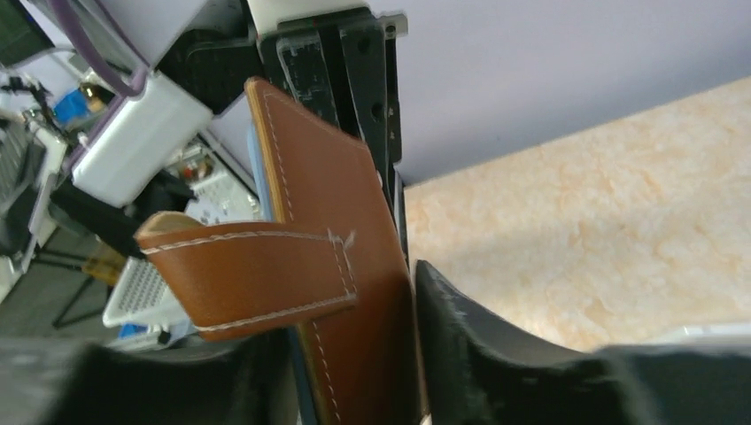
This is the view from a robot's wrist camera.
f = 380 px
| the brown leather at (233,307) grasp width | 2.1 cm. |
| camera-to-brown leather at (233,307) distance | 6.8 cm. |
